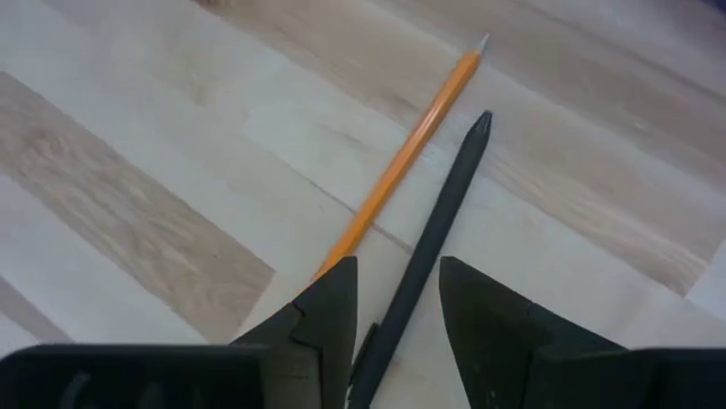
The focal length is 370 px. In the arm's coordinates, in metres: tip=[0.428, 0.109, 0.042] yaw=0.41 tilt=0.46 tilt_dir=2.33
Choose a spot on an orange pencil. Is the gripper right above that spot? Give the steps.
Orange pencil: pixel (467, 64)
Where the gripper would land: (409, 258)
Error right in the picture ≈ 0.026 m
Error up in the picture ≈ 0.085 m
Picture right, in the arm's axes = (cos(yaw), sin(yaw)) = (cos(0.41), sin(0.41)) = (0.917, 0.399)
Picture up, in the arm's axes = (-sin(yaw), cos(yaw)) = (-0.399, 0.917)
Move = error right * picture right + error up * picture up = 0.026 * (0.917, 0.399) + 0.085 * (-0.399, 0.917) = (-0.010, 0.088) m
Goal = tip + move = (0.428, 0.109) + (-0.010, 0.088) = (0.418, 0.197) m
Distance to move = sqrt((-0.010)^2 + 0.088^2) = 0.089 m
Lined up (within 0.02 m)? 0.089 >= 0.02, so no
